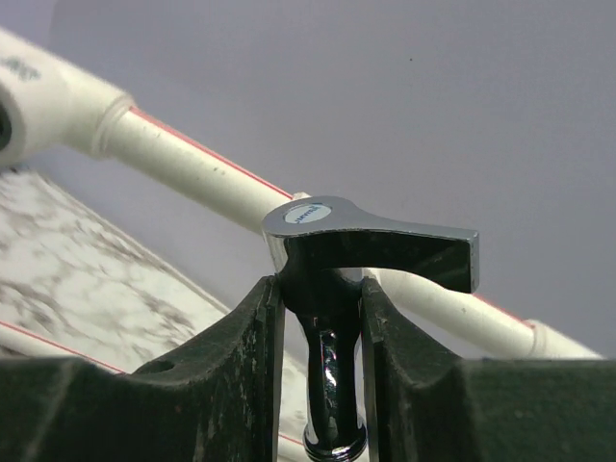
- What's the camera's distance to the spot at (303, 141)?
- 611 mm.
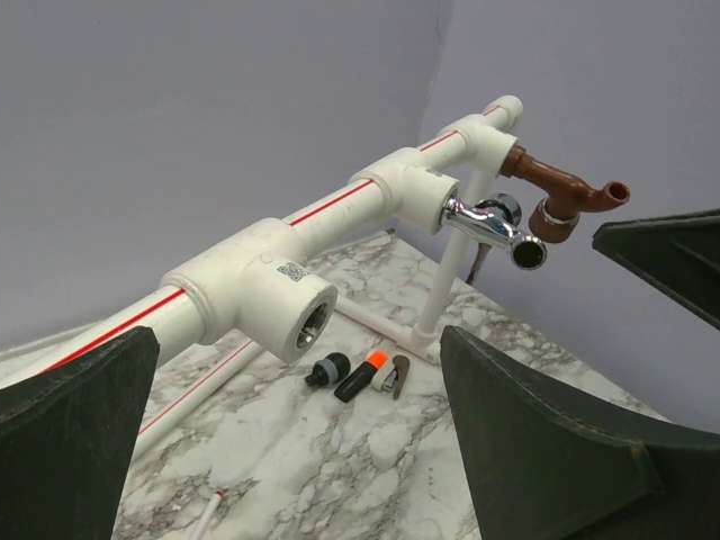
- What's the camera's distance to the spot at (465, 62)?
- 868 mm.
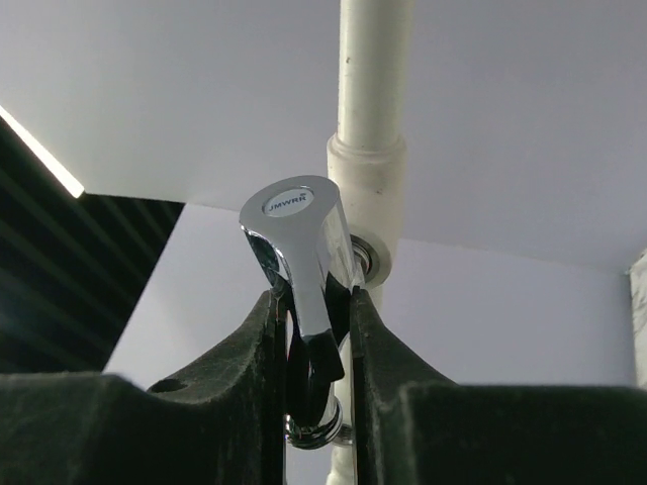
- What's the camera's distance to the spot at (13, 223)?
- 1988 mm.
